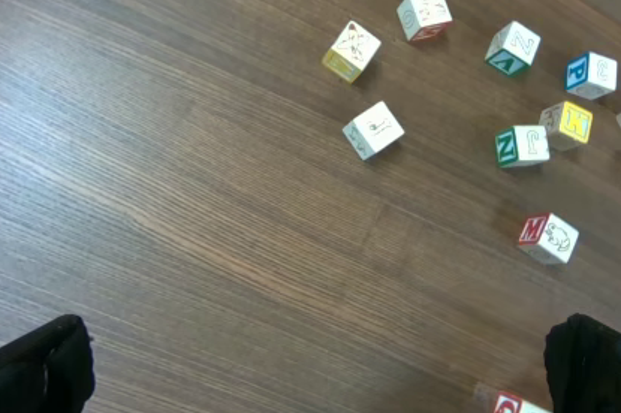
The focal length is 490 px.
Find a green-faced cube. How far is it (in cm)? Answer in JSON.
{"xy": [515, 42], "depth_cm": 40.9}
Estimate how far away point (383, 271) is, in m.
0.371
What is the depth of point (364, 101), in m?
0.395
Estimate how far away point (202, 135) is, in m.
0.355
